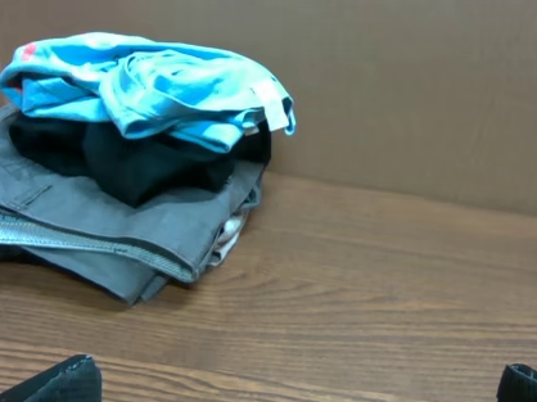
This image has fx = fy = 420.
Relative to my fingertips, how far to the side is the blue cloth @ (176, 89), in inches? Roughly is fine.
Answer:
4 left
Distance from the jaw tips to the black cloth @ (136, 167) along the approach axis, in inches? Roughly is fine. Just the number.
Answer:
10
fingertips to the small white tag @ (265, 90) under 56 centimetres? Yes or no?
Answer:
Yes.
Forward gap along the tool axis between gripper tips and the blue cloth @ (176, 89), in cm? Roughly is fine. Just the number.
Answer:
28
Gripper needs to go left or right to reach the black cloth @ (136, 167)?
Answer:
left
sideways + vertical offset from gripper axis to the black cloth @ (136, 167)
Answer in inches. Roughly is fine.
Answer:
5 left, 1 down
